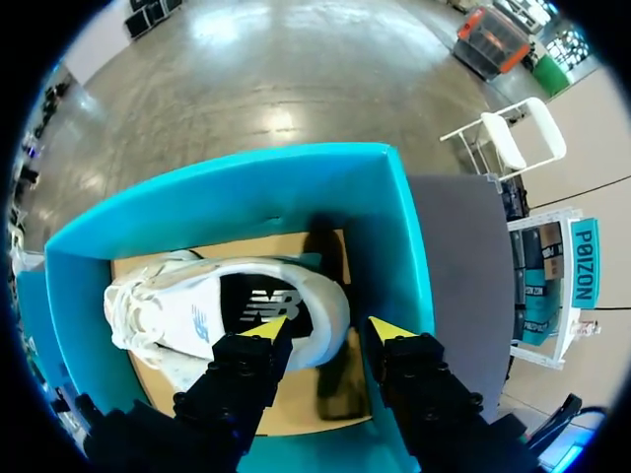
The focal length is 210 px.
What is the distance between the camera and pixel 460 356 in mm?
241

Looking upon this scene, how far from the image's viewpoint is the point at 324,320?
0.100 meters

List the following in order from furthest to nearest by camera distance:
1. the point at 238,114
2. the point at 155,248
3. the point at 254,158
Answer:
the point at 238,114
the point at 155,248
the point at 254,158

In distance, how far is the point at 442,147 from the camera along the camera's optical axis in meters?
1.215

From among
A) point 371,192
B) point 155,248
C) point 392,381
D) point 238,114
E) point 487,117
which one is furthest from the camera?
point 238,114

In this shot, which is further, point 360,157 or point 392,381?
point 360,157

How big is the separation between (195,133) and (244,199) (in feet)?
4.457

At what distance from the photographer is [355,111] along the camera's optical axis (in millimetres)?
1150

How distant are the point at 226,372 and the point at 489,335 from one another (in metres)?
0.386

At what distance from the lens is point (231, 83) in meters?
1.069

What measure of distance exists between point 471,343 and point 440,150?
1375mm

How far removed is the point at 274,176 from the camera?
0.350ft

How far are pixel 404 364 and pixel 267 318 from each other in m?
0.130

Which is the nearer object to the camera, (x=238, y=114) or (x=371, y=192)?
(x=371, y=192)

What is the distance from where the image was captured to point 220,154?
3.290ft

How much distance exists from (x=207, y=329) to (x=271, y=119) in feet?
4.191

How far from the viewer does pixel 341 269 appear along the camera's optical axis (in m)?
0.226

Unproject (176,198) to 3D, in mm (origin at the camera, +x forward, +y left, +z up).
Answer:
(99, 92, 26)

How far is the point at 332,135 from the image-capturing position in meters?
1.104

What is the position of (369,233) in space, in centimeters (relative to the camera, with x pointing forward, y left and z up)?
(15.1, -2.9, 0.7)

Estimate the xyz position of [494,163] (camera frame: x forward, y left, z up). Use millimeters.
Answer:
(1299, -1458, 699)

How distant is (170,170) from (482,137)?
2442mm

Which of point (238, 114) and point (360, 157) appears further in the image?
point (238, 114)
